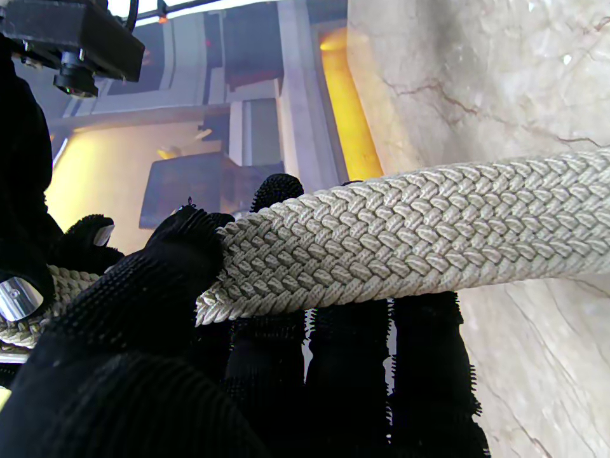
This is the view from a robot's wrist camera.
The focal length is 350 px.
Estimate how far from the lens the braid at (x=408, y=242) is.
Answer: approximately 10.6 cm
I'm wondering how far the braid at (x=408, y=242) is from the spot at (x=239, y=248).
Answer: approximately 5.0 cm
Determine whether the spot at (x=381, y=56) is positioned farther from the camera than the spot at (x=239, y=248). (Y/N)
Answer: Y
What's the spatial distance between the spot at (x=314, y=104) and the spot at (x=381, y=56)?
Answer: approximately 20.5 cm
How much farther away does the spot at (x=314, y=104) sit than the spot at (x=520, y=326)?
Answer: approximately 45.8 cm
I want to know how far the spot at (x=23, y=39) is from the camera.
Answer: approximately 12.5 cm
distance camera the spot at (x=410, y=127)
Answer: approximately 48.5 cm
